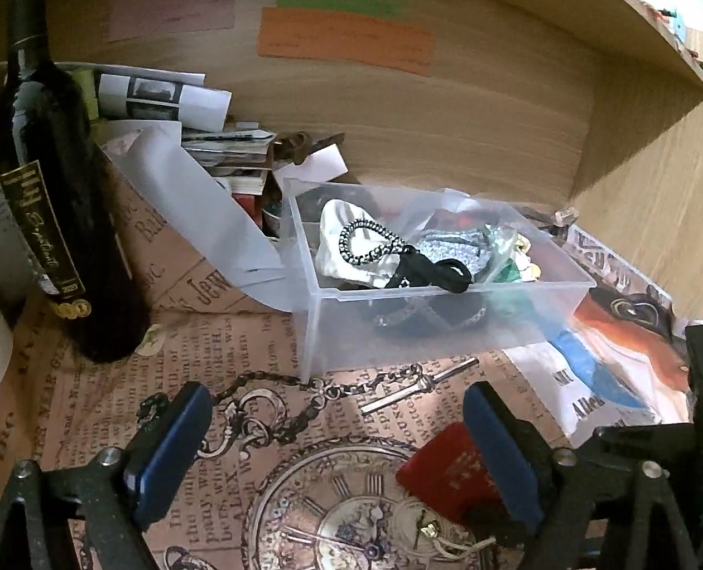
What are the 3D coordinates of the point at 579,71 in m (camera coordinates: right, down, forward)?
(0.365, -0.340, 0.372)

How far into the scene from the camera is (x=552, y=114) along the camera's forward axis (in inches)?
16.47

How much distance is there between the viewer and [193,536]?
123 millimetres

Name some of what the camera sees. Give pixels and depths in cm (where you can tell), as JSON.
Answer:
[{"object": "dark wine bottle", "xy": [52, 173]}, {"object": "pouch", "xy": [444, 467], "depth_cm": 16.1}, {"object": "bin", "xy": [314, 322], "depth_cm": 18.7}]

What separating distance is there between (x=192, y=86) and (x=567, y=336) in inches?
16.05

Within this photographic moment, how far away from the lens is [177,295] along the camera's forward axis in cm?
24.1

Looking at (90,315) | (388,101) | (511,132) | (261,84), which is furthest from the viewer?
(511,132)

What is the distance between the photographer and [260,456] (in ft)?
0.568

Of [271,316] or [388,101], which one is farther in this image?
[388,101]

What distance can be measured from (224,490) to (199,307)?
141 millimetres

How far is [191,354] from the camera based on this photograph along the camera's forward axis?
0.227 m

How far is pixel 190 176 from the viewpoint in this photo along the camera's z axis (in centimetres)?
24.4

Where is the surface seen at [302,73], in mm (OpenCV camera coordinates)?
(-53, -241, 333)

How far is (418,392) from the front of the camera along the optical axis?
0.752 ft

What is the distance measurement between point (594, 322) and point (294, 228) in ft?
1.130

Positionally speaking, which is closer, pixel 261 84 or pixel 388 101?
pixel 261 84

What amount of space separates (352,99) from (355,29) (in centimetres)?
9.0

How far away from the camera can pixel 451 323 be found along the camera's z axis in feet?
0.740
